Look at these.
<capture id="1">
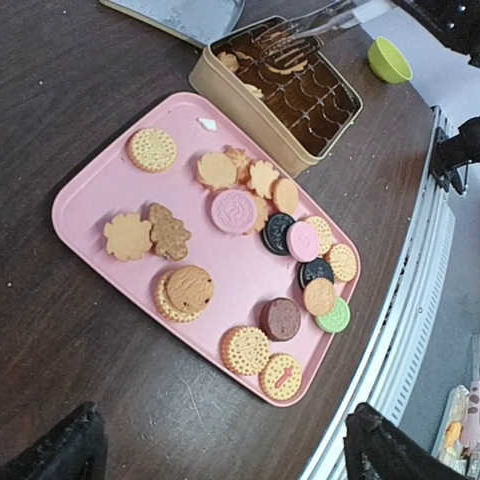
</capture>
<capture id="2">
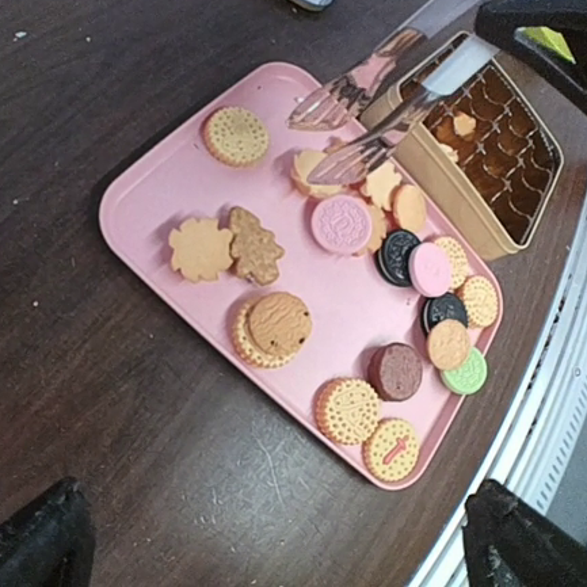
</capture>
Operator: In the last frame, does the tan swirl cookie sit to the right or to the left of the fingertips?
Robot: left
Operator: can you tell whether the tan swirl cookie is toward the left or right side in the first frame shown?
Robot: left
